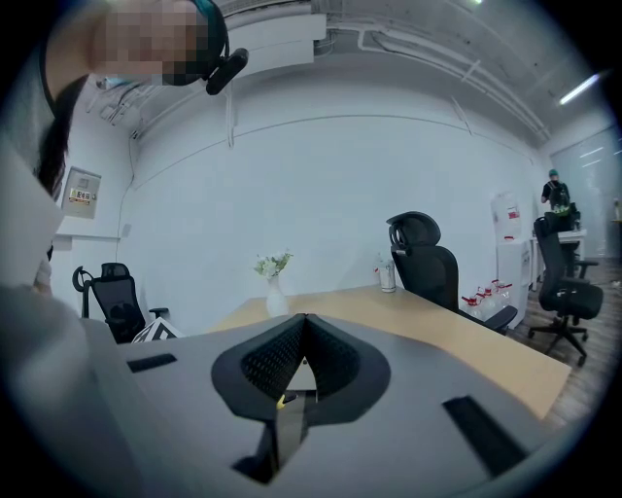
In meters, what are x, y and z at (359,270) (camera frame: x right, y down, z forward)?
(0.354, 0.190, 0.963)

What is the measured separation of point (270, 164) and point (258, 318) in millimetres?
1053

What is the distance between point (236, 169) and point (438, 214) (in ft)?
5.495

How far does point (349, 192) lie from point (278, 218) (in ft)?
1.768

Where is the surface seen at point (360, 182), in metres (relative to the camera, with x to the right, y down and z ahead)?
(0.381, -0.443, 0.983)

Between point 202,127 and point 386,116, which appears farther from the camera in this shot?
point 202,127

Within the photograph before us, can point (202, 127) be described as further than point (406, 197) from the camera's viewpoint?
Yes

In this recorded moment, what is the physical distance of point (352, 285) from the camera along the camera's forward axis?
964 millimetres

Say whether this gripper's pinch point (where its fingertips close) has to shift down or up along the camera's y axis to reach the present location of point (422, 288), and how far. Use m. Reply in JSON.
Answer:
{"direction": "down", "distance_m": 0.167}

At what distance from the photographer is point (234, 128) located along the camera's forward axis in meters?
1.087

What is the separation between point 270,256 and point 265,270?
77mm

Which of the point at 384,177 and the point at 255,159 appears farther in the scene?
the point at 255,159

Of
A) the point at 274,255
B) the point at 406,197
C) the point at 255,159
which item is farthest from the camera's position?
the point at 255,159

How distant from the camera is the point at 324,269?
0.983 m

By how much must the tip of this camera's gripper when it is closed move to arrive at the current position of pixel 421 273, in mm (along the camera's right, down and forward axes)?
(527, 87, 457)

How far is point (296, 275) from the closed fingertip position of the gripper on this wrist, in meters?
0.909

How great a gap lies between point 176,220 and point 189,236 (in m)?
0.251

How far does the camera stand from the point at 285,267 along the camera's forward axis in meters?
1.004

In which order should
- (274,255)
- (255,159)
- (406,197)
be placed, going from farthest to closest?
(255,159) > (406,197) > (274,255)

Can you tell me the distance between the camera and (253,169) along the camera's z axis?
1.049m

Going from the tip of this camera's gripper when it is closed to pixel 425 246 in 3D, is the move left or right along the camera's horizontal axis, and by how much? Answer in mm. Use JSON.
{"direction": "right", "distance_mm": 471}

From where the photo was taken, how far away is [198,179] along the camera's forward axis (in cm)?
108.8

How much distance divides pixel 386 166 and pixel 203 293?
1.796 metres

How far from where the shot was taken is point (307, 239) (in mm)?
998

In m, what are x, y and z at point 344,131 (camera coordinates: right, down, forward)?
(0.301, -0.911, 1.006)

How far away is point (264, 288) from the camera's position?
3.314 feet

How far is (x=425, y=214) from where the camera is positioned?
1.599ft
